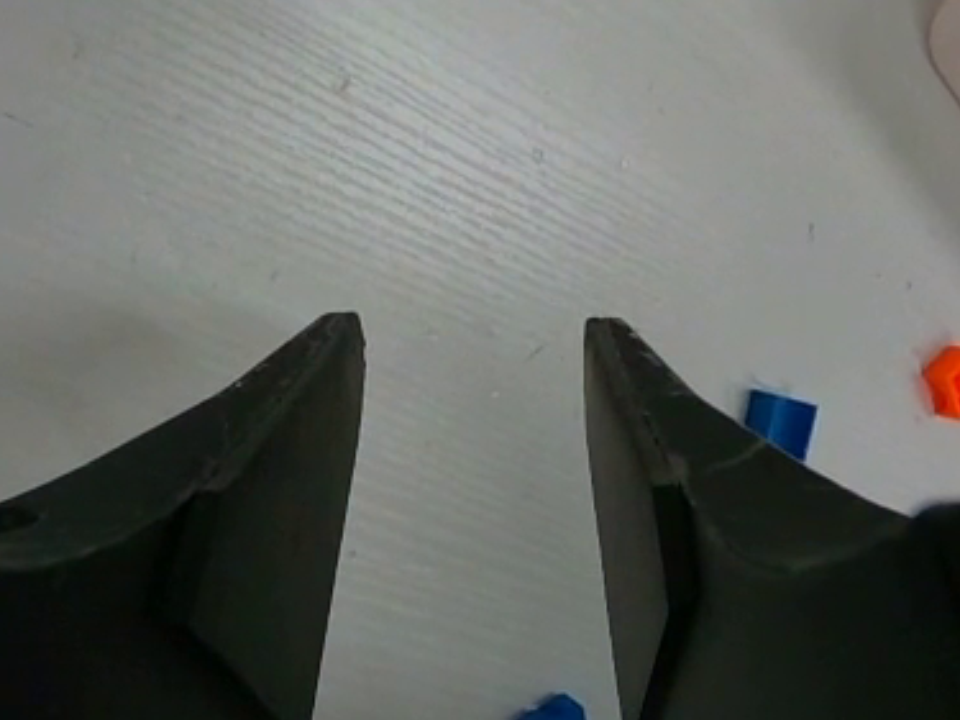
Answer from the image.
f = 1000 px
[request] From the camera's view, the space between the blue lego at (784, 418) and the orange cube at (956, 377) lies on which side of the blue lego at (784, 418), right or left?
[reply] right
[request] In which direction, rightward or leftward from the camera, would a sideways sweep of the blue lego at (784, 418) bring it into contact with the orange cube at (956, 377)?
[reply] rightward
